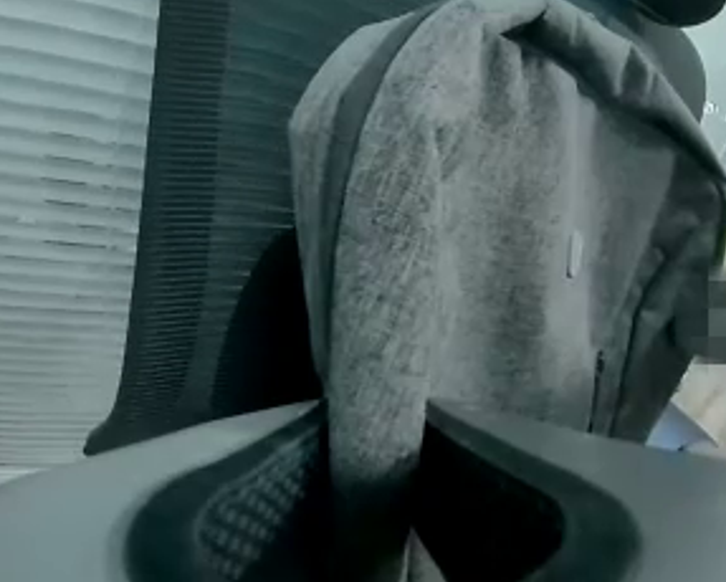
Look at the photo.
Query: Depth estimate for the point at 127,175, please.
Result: 32.1 cm.
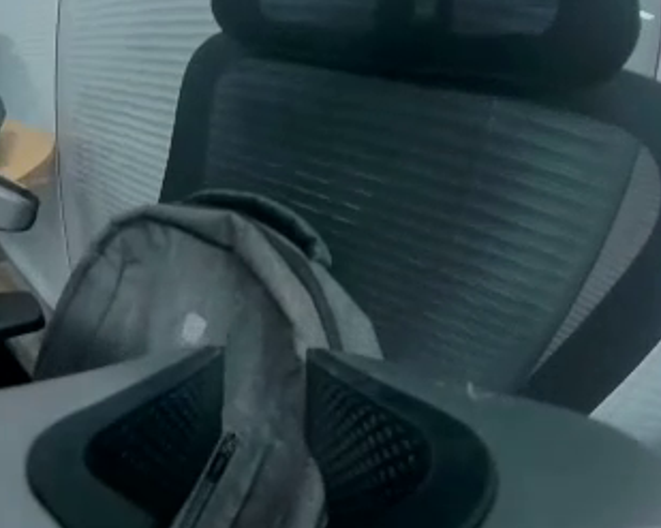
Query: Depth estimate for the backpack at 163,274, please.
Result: 26.3 cm.
